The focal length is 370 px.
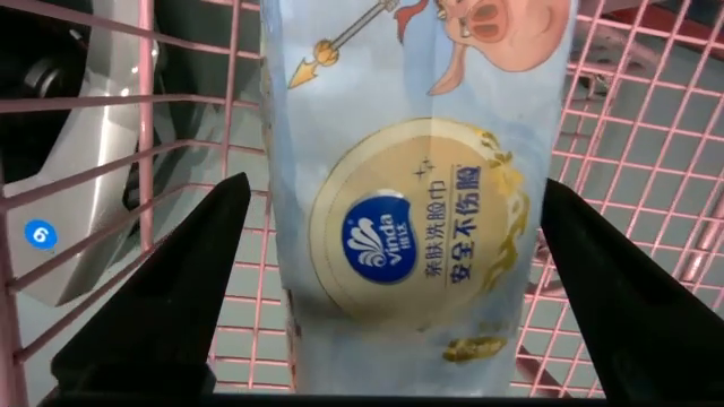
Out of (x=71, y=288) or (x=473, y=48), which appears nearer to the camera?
(x=473, y=48)

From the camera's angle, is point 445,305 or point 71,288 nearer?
point 445,305

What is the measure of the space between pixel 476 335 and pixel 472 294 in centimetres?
1.4

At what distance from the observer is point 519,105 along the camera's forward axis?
0.088m

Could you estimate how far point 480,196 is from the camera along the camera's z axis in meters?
0.092

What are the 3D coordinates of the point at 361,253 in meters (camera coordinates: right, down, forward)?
(0.001, 0.012, 0.092)

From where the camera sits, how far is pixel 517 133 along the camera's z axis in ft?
0.293

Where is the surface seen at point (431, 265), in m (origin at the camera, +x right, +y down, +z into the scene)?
(0.019, 0.015, 0.095)

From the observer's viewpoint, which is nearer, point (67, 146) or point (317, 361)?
point (317, 361)

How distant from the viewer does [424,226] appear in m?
0.092

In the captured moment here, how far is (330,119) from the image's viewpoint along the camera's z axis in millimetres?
86

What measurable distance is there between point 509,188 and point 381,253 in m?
0.036

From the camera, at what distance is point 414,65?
3.28 inches

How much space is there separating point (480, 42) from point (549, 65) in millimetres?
18

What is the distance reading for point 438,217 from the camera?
9.1 centimetres

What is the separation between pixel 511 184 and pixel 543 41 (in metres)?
0.034

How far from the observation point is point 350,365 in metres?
0.106

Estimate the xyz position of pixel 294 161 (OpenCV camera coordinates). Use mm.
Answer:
(-15, -11, 89)

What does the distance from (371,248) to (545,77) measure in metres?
0.059

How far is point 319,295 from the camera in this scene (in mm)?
98
